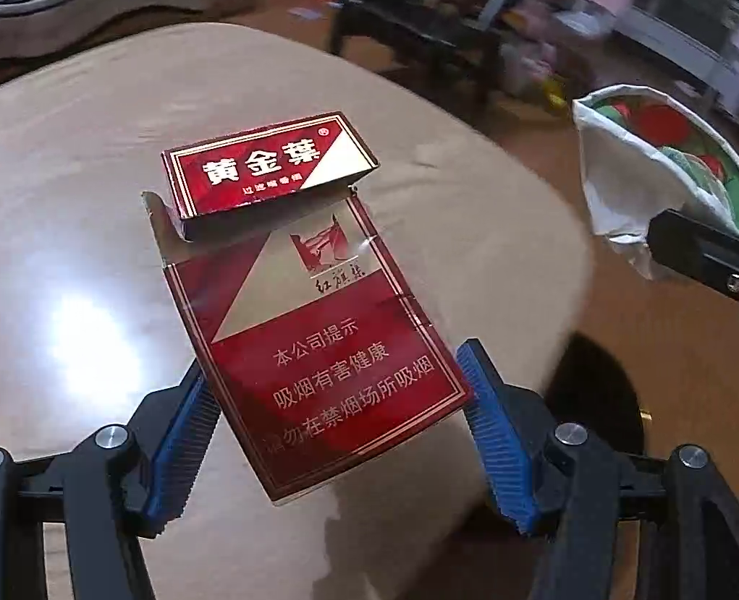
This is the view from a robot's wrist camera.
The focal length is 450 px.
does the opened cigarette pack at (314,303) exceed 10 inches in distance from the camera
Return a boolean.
false
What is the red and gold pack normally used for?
Holding cigarettes
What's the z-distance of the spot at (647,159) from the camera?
4.7 inches
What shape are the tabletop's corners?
Rounded
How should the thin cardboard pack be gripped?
Grip it gently by its sides so the thin cardboard isn't crushed.
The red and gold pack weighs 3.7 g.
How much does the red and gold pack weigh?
The red and gold pack weighs 3.7 g.
